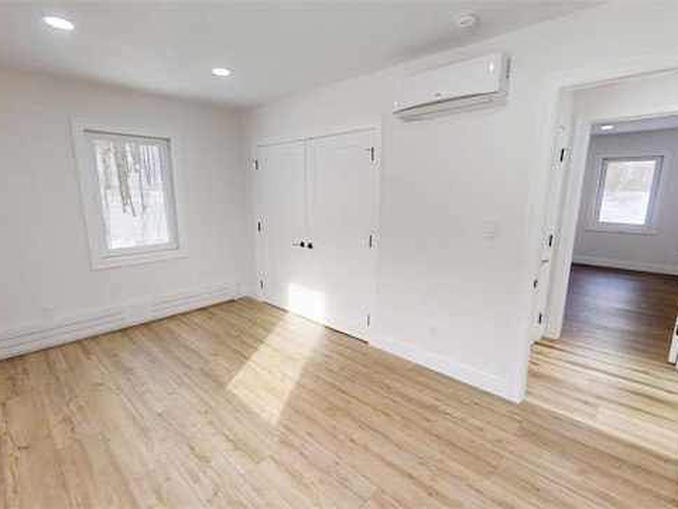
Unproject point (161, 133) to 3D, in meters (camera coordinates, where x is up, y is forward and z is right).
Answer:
(1.28, 3.60, -1.90)

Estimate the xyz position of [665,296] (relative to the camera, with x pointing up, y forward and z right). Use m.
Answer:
(-0.59, 5.06, 4.57)

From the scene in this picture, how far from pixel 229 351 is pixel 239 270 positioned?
5.27 feet

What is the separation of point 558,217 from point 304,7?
110 inches

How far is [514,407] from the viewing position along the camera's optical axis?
2.40 m

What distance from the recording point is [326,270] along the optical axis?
3.66 metres

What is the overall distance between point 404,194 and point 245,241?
8.18 ft

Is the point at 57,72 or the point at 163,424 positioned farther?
the point at 57,72

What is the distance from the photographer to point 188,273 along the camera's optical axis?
159 inches

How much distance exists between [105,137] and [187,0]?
219 cm

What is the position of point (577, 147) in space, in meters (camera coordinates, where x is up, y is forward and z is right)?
(0.94, 3.14, 2.09)

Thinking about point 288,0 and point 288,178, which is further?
point 288,178

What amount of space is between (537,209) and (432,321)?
3.69ft

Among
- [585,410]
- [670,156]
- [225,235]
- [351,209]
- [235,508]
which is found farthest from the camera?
[670,156]

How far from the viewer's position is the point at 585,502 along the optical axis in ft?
5.58

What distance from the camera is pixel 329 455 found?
194 centimetres

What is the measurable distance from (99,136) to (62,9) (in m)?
1.73

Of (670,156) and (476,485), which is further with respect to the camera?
(670,156)

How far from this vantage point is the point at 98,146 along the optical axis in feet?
10.8

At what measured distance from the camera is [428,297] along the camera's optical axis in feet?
9.24

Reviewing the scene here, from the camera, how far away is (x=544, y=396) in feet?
8.34

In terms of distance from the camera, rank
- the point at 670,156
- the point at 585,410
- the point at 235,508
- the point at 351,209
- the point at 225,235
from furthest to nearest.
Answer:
the point at 670,156 → the point at 225,235 → the point at 351,209 → the point at 585,410 → the point at 235,508

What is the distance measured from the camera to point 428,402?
244cm
